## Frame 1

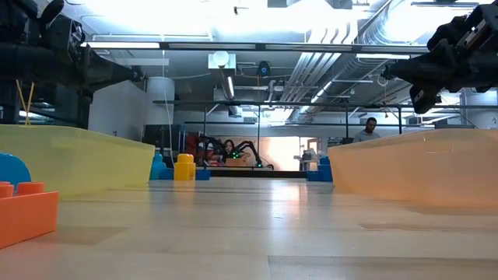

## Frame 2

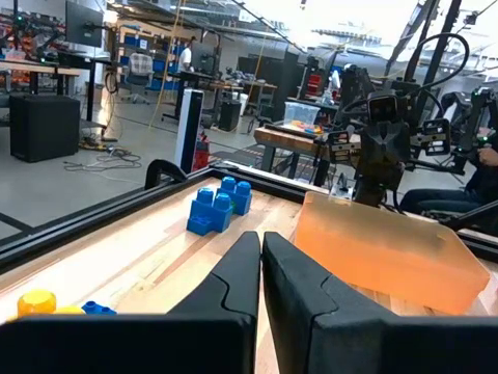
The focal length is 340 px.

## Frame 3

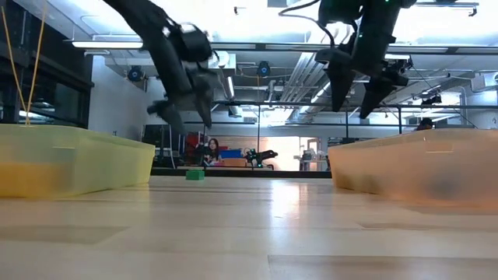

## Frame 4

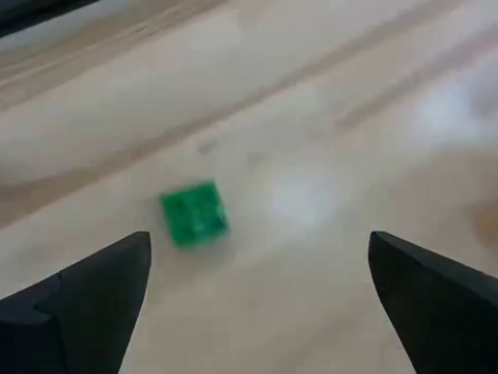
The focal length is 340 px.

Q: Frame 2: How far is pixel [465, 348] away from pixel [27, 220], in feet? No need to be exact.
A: 9
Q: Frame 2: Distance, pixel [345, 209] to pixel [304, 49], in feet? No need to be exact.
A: 16
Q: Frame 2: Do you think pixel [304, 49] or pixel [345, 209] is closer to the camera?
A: pixel [345, 209]
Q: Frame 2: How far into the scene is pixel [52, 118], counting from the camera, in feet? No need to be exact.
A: 11
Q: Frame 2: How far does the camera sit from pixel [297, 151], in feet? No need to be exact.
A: 6
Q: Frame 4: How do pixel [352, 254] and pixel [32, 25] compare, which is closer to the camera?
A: pixel [32, 25]
